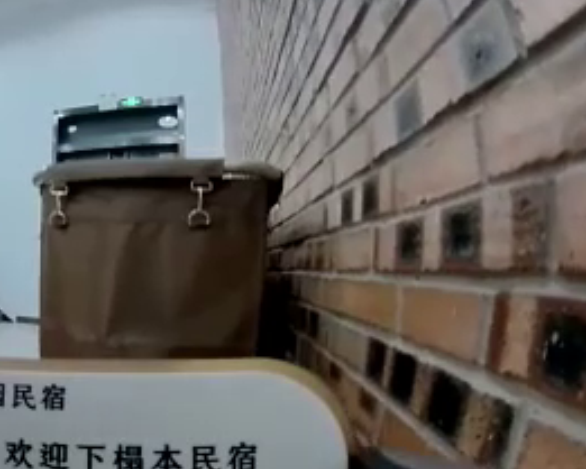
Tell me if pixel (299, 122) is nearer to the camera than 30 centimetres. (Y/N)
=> N
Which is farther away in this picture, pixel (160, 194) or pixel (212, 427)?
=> pixel (160, 194)
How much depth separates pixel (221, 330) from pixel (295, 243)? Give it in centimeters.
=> about 31.9 centimetres
